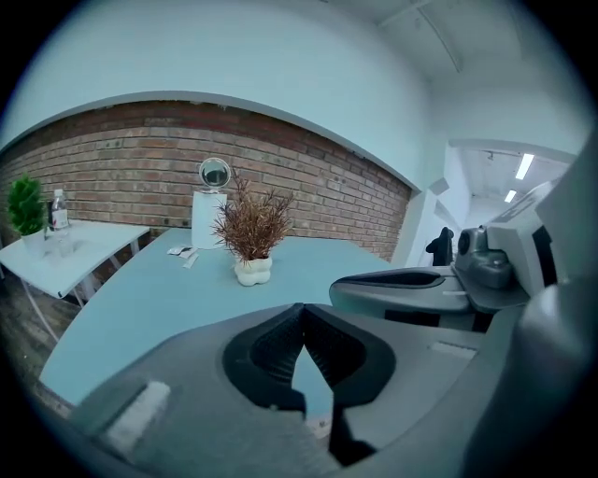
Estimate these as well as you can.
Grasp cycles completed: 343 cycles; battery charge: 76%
Operator: Of the two, the spot at pixel (193, 199) and the plant located at (250, 225), which one is farther back?
Robot: the spot at pixel (193, 199)
Operator: I'm wondering how far the plant located at (250, 225) is from the spot at pixel (204, 212). (Unit: cm) A rough figure will do.
Robot: 28 cm
Operator: What's the depth of the spot at pixel (204, 212) in this frame in cm? A rough figure will do.
Robot: 45 cm
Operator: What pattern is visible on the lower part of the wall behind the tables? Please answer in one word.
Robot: Brick
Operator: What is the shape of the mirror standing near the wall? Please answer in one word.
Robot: Round
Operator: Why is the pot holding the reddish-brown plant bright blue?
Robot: The pot holding the reddish-brown plant is not bright blue; it is white.
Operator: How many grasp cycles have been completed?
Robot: A total of 343 grasp cycles have been completed.
